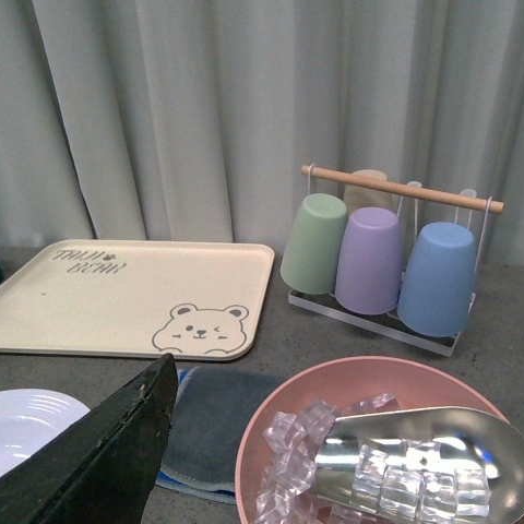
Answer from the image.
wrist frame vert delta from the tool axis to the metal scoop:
down: 17.9 centimetres
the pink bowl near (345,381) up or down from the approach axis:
down
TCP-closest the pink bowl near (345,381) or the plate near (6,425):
the pink bowl
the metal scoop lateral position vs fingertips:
right: 11.2 centimetres
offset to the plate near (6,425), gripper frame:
left: 29.6 centimetres, down: 26.3 centimetres, forward: 20.0 centimetres
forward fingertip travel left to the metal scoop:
11.9 centimetres
